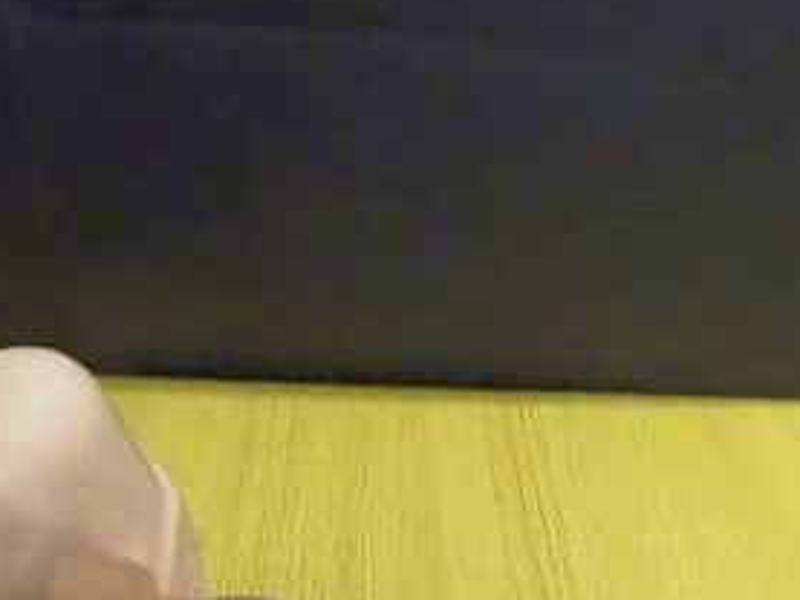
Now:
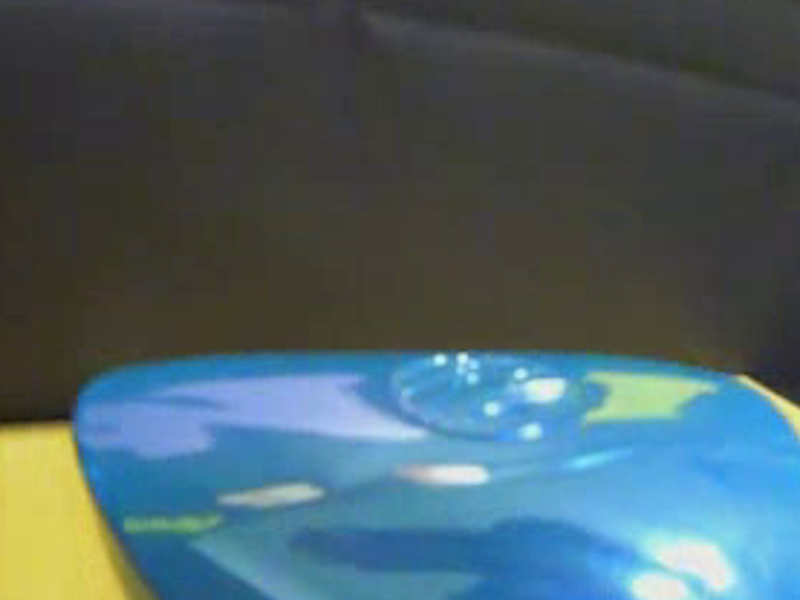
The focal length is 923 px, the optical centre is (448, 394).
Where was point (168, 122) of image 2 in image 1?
[662, 190]
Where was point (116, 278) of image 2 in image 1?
[583, 309]
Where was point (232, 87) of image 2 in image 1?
[727, 165]
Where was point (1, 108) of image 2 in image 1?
[505, 166]
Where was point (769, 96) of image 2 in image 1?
out of view
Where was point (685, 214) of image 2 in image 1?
out of view
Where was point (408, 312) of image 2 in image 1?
out of view
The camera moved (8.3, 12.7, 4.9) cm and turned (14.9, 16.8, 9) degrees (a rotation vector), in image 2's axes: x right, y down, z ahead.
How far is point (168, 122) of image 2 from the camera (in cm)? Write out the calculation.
In image 1: (662, 190)
Lens distortion: too large to triangulate
Depth ≈ 35.8 cm
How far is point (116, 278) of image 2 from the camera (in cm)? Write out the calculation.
In image 1: (583, 309)
Lens distortion: too large to triangulate
Depth ≈ 38.9 cm
